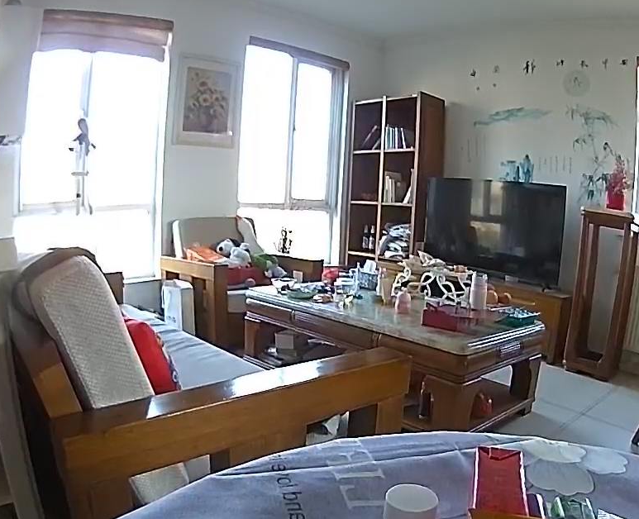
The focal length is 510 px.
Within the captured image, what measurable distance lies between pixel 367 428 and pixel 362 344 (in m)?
0.880

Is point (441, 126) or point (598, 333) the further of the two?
point (441, 126)

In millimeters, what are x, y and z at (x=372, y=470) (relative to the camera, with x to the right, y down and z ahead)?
(37, 148, 337)

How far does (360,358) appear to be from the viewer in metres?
1.173

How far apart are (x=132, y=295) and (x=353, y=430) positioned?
2428 mm

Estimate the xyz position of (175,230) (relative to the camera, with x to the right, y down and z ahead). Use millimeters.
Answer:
(-984, -225, 3451)

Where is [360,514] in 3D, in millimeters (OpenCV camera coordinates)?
(25, 156, 286)

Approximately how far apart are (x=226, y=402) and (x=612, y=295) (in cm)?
299.9

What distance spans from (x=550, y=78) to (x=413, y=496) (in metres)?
4.014

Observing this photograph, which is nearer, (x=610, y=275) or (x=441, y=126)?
(x=610, y=275)

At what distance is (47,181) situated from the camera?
9.462ft

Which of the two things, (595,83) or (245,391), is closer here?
(245,391)

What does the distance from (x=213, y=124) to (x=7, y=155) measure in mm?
1507

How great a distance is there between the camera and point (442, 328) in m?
1.961

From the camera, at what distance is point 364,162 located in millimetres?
4519

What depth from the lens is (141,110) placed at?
3277mm

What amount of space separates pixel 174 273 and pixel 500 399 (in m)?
2.185

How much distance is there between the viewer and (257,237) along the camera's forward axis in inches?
157.41

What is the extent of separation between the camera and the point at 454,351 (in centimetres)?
172.4

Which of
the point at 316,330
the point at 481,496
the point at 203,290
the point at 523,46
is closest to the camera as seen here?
the point at 481,496

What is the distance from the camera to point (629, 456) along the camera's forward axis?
356mm

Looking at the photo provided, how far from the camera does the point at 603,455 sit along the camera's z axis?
36.1cm

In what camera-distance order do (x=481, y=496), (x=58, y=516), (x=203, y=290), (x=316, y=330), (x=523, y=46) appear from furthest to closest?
(x=523, y=46)
(x=203, y=290)
(x=316, y=330)
(x=58, y=516)
(x=481, y=496)
